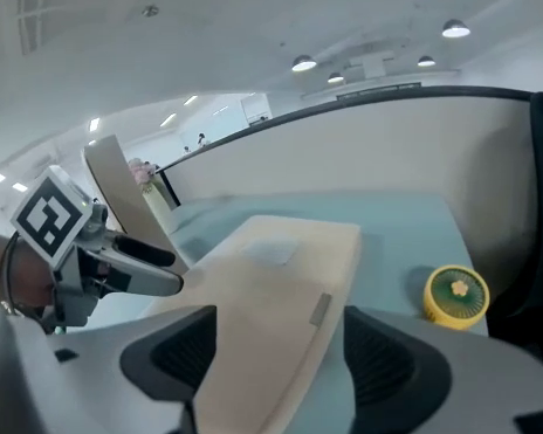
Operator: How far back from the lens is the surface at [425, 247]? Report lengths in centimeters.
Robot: Looks like 24.4 cm.
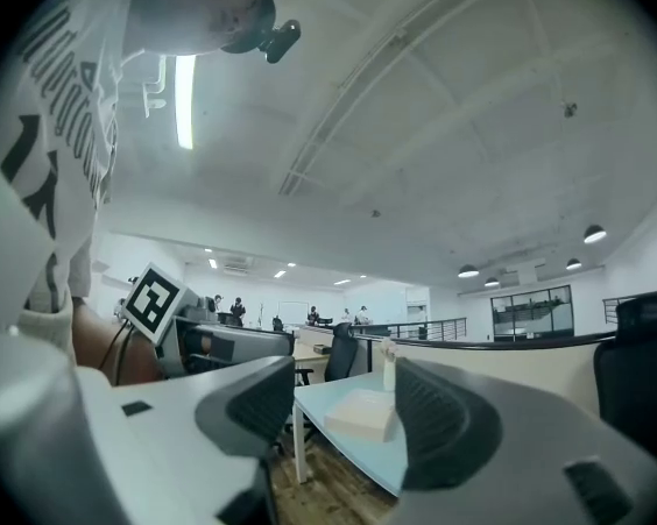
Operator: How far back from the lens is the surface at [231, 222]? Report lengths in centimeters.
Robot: Looks like 272.0 cm.
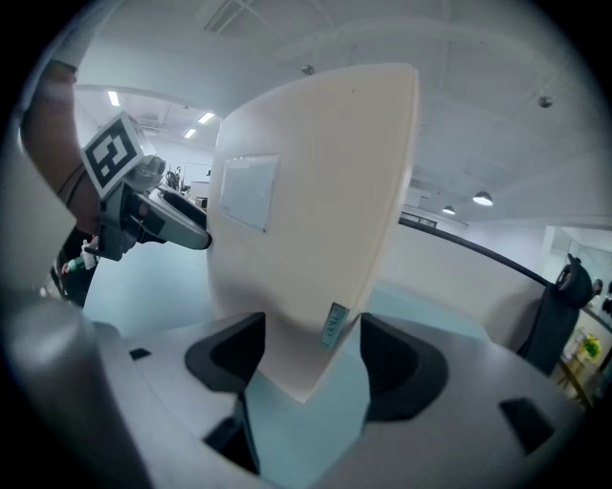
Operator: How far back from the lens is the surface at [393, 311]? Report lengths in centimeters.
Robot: Looks like 35.9 cm.
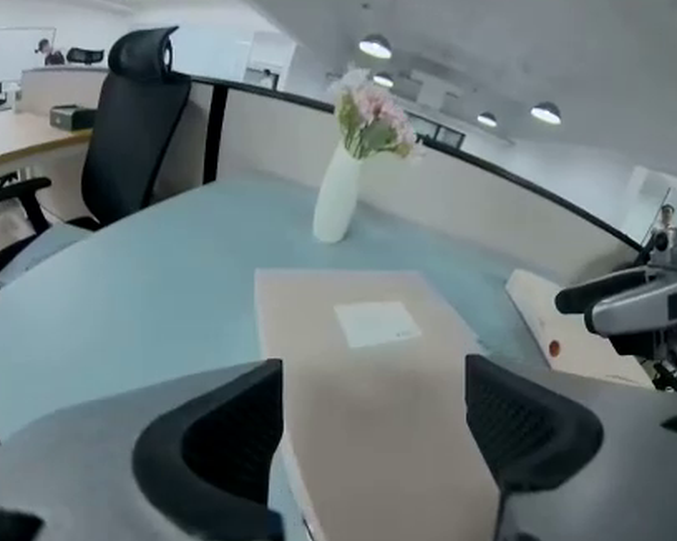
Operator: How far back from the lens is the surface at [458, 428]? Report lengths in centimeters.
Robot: Looks like 17.9 cm.
